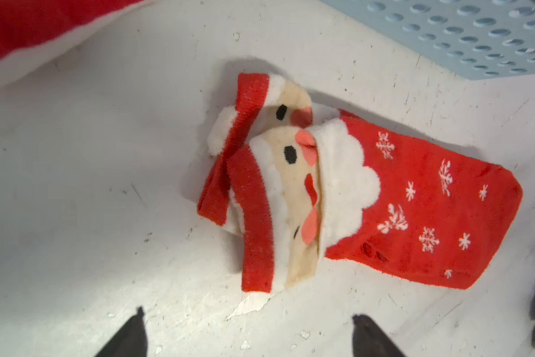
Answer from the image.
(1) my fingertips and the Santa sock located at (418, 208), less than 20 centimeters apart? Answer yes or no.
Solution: yes
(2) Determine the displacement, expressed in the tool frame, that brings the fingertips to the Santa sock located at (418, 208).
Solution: 10.4 centimeters right / 2.1 centimeters down / 9.4 centimeters forward
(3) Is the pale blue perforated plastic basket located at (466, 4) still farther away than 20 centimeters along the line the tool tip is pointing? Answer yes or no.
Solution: no
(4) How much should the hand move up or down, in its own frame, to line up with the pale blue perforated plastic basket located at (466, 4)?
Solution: 8.7 centimeters up
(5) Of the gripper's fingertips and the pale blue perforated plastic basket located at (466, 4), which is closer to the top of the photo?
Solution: the pale blue perforated plastic basket located at (466, 4)
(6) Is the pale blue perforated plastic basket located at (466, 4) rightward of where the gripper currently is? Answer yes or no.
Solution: yes
